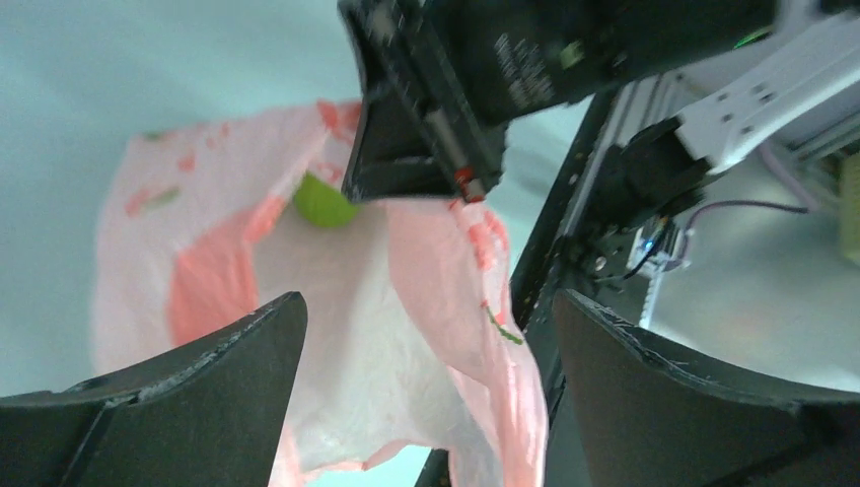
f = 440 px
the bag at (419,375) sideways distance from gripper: 0.4 inches to the left
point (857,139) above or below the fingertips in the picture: above
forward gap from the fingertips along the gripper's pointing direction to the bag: 3.5 inches
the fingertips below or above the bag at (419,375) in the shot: above
